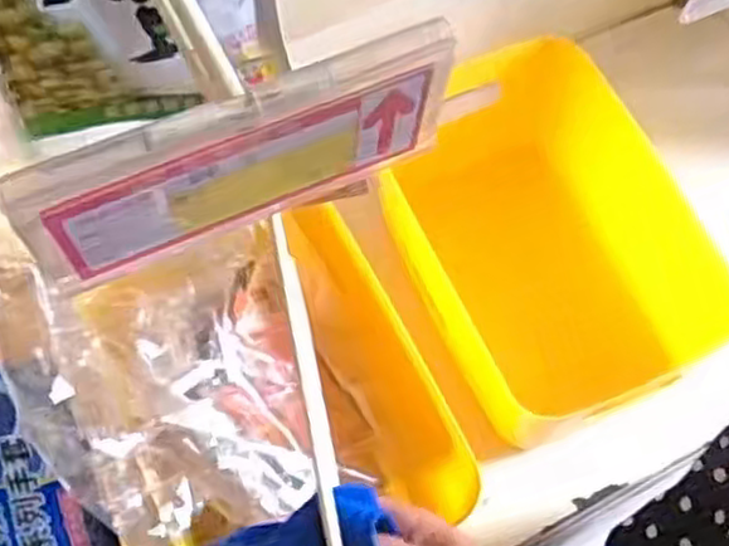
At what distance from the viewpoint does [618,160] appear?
71.8cm

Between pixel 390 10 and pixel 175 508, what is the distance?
0.672 meters

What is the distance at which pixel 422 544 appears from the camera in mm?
368

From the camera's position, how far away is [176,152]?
0.614 feet

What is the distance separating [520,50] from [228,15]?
1.223ft

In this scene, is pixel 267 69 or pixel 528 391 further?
pixel 528 391

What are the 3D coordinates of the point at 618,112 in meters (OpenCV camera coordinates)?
(0.208, -0.127, 0.706)

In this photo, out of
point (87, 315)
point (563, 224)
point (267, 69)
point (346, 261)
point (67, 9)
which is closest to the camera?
point (67, 9)

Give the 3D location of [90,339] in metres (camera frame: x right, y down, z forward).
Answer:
(-0.178, 0.046, 0.590)

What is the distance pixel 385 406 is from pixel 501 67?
1.048ft

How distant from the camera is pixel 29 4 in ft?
1.414

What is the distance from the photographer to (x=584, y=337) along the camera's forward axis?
80.0 centimetres

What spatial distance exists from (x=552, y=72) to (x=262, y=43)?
34.5 centimetres

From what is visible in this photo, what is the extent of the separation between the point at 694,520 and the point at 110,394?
0.381m

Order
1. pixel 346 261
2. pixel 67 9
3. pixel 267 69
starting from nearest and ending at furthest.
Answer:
1. pixel 67 9
2. pixel 267 69
3. pixel 346 261

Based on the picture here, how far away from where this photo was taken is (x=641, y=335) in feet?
2.497

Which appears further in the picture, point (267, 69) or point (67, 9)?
point (267, 69)

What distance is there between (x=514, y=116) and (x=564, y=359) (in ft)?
0.754

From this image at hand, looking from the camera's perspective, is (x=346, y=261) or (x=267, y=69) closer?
(x=267, y=69)

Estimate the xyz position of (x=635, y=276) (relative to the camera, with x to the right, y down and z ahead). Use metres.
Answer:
(0.233, 0.004, 0.728)

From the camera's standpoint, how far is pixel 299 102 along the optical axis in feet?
0.620

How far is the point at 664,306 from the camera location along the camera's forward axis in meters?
0.710

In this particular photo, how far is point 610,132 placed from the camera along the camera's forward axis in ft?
2.351
